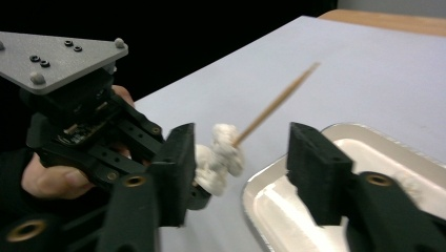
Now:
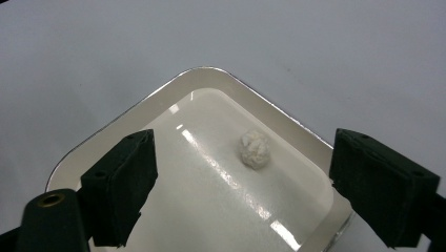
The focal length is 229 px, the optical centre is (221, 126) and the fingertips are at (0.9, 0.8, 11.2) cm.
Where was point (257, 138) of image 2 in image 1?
[408, 177]
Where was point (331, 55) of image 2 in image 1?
out of view
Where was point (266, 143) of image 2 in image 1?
[417, 182]
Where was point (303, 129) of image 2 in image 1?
out of view
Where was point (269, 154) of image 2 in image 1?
[422, 192]
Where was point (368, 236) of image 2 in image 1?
out of view
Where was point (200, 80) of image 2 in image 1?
[342, 132]
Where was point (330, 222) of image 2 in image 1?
out of view
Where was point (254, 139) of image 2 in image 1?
[405, 177]
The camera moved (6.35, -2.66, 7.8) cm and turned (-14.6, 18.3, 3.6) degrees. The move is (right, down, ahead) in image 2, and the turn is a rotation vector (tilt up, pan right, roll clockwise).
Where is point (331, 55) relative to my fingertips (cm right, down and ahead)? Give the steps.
Match in image 1: out of view, so can't triangulate
Depth ≈ 19.7 cm
Right of the camera = (x − centre x) × depth ÷ focal length = (331 − 221) × 19.7 ÷ 229 = 9.5 cm
Down from the camera = (y − centre y) × depth ÷ focal length = (55 − 126) × 19.7 ÷ 229 = -6.1 cm
Offset = (right, down, depth) − fingertips = (9.5, -6.1, 19.7) − (0.9, 0.8, 11.2) = (8.6, -6.9, 8.5) cm
Between the fingers? no
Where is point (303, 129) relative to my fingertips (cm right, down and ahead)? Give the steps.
Match in image 1: out of view, so can't triangulate
Depth ≈ 14.2 cm
Right of the camera = (x − centre x) × depth ÷ focal length = (303 − 221) × 14.2 ÷ 229 = 5.1 cm
Down from the camera = (y − centre y) × depth ÷ focal length = (129 − 126) × 14.2 ÷ 229 = 0.2 cm
Offset = (right, down, depth) − fingertips = (5.1, 0.2, 14.2) − (0.9, 0.8, 11.2) = (4.2, -0.6, 3.0) cm
Between the fingers? no
